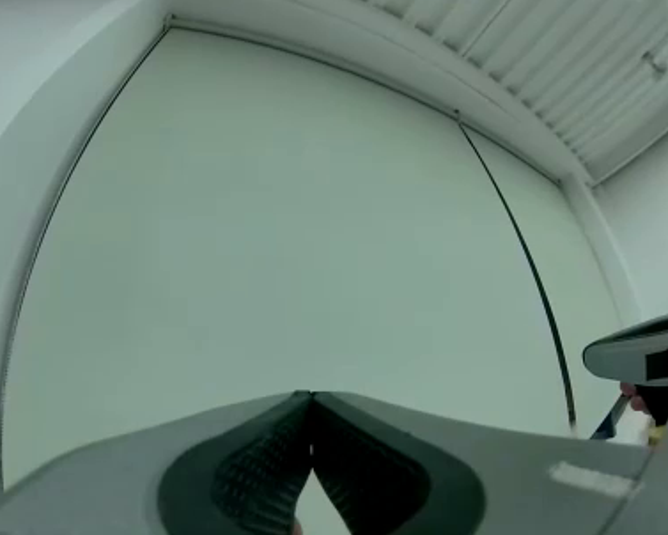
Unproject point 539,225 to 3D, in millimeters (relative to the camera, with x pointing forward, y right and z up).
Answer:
(1440, 1257, 247)

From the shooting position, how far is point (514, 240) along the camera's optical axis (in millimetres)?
1171

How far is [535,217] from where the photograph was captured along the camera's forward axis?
147.6 cm

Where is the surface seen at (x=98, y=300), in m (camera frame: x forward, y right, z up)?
(0.373, -0.421, -0.061)

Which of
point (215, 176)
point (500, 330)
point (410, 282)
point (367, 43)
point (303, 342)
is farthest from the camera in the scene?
point (367, 43)

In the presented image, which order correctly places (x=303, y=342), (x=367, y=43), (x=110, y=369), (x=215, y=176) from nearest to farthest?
(x=110, y=369) → (x=303, y=342) → (x=215, y=176) → (x=367, y=43)

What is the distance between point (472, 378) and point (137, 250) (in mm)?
881

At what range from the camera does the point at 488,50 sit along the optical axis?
142.2 cm

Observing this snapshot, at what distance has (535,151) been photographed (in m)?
1.956

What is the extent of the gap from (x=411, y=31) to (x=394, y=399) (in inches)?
72.04

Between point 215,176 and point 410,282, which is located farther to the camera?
point 410,282

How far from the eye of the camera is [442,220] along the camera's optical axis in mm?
929

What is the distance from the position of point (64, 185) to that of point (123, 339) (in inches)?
15.23

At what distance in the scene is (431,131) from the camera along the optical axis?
1.262 m

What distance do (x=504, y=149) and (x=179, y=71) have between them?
2136 millimetres

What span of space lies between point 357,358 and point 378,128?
90.7 centimetres

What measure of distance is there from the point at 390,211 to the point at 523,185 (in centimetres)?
145.1

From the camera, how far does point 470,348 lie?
73.1 centimetres

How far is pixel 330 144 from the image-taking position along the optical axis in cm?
83.7

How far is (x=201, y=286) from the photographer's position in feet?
1.556

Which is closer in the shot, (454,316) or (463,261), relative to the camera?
(454,316)

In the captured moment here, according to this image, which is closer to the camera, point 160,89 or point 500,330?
point 160,89

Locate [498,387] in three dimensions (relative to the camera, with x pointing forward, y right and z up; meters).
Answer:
(0.726, 0.508, -0.362)
